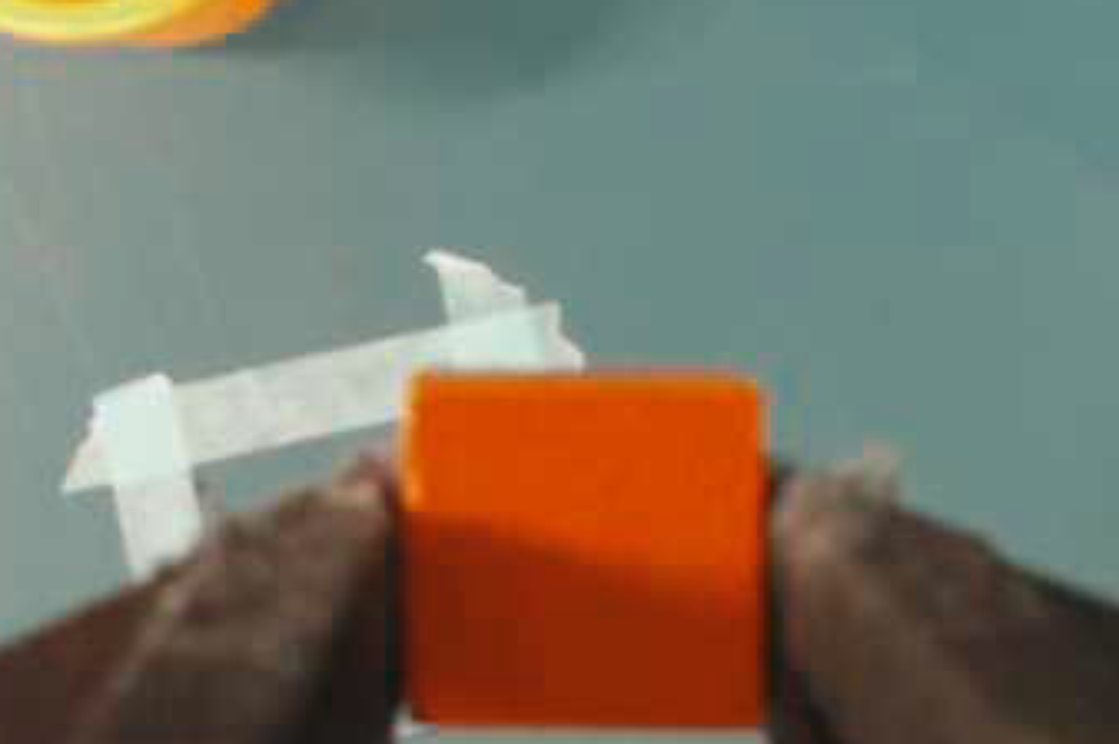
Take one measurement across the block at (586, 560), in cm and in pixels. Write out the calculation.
Physical size ≈ 2.2 cm
Edges: (586, 376), (586, 729)
Size in the image = 729 - 376 = 353 px
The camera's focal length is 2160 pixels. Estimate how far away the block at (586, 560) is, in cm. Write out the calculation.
Distance from the camera = focal length * physical size / size in the image = 2160 * 2.2 / 353 = 13.5 cm
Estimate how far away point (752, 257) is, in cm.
26.0
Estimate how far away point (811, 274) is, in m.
0.260
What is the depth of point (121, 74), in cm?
26.2
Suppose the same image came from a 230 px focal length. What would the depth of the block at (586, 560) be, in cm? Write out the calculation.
Distance from the camera = focal length * physical size / size in the image = 230 * 2.2 / 353 = 1.4 cm
